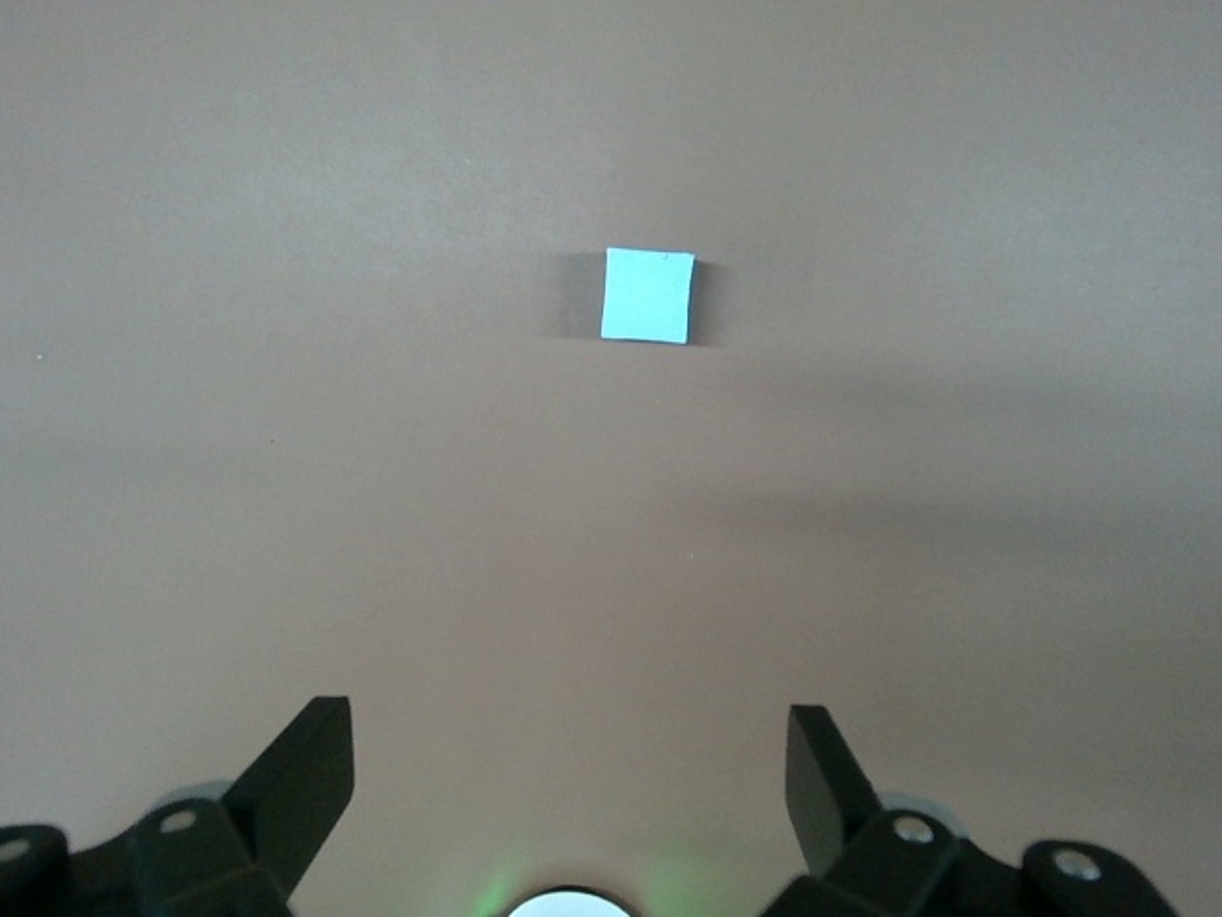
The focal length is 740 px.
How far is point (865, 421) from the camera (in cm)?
56.7
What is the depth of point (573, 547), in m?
0.602
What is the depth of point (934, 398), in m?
0.561
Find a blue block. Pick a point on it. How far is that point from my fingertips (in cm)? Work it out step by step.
Where the fingertips would meet: at (570, 746), depth: about 16.4 cm
Blue block: at (646, 300), depth: about 49.5 cm
Forward = object depth - fingertip depth = 49.5 - 16.4 = 33.1 cm
Right of the fingertips: about 3.0 cm
Down from the fingertips: about -17.3 cm
Straight-line distance = sqrt(forward^2 + right^2 + down^2) = sqrt(33.1^2 + 3.0^2 + (-17.3)^2) = 37.5 cm
